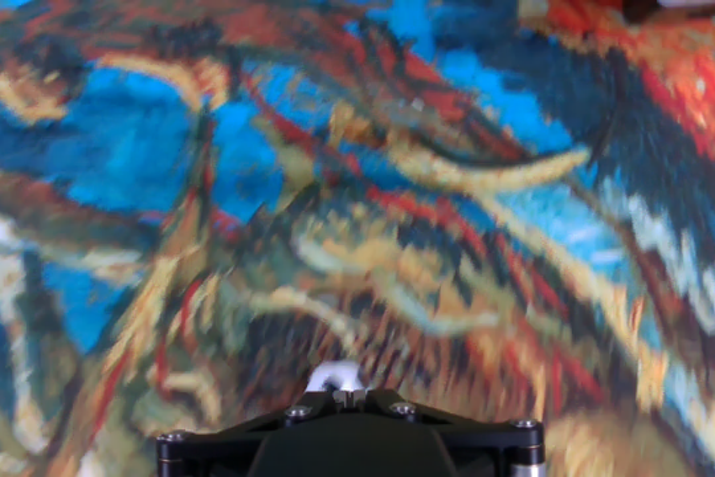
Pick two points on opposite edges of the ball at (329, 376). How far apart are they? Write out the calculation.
Real size ≈ 2.5 cm
Endpoints: (309, 377), (357, 375)
Size in the image = √((357 − 309)² + (377 − 375)²) = 48 px
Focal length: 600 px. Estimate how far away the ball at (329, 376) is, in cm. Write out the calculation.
Depth = focal length × real size ÷ size in the image = 600 × 2.5 ÷ 48 = 31.2 cm
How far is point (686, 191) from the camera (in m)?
0.324
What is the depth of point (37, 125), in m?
0.331
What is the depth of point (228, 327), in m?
0.335
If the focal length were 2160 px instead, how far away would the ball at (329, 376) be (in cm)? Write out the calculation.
Depth = focal length × real size ÷ size in the image = 2160 × 2.5 ÷ 48 = 112.5 cm
